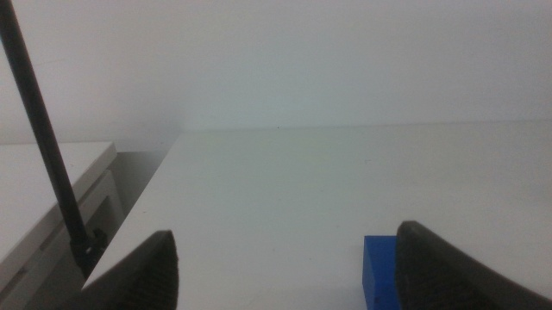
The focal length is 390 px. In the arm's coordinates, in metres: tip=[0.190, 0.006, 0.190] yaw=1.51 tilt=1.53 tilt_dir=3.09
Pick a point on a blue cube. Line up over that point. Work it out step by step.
Blue cube: pixel (379, 269)
Where the gripper would land: below the picture
Offset right in the picture ~ 0.062 m
Offset up in the picture ~ 0.118 m
Picture right, in the arm's axes = (cos(yaw), sin(yaw)) = (cos(1.51), sin(1.51)) = (0.061, 0.998)
Picture up, in the arm's axes = (-sin(yaw), cos(yaw)) = (-0.998, 0.061)
Move = offset right * picture right + offset up * picture up = 0.062 * (0.061, 0.998) + 0.118 * (-0.998, 0.061) = (-0.114, 0.069) m
Target = tip + move = (0.190, 0.006) + (-0.114, 0.069) = (0.076, 0.075) m
Distance to move = sqrt((-0.114)**2 + 0.069**2) = 0.133 m
Lined up to begin with (within 0.02 m)? 0.133 >= 0.02, so no
